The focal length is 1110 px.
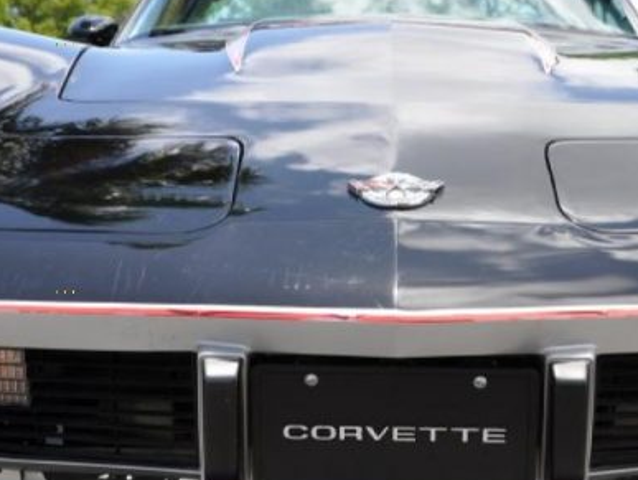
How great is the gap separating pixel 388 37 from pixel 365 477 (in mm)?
929

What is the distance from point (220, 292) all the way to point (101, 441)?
0.30 meters

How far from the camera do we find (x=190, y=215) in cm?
159

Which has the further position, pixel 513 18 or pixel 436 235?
pixel 513 18

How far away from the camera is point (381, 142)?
169 centimetres

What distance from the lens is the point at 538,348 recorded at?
1.45 meters

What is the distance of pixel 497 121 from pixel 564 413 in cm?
52

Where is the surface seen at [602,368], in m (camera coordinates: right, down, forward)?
(0.38, 0.17, 1.49)

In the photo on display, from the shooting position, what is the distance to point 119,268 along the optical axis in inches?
60.1

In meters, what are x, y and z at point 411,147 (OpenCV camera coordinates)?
(0.14, -0.14, 1.67)

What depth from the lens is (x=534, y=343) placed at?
57.1 inches

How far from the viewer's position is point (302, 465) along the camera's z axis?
151 cm

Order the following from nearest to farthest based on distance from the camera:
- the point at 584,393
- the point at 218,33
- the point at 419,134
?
the point at 584,393
the point at 419,134
the point at 218,33

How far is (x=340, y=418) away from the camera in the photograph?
4.87 feet

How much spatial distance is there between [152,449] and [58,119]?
61 centimetres

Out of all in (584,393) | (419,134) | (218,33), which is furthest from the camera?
(218,33)

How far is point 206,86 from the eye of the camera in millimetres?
1939

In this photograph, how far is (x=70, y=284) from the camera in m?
1.52

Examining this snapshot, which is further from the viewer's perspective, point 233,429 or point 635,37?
point 635,37

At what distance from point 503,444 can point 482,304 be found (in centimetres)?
19

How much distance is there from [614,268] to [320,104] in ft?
1.92

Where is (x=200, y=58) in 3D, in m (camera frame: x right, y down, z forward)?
(-0.22, -0.34, 2.11)

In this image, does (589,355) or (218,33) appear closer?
(589,355)
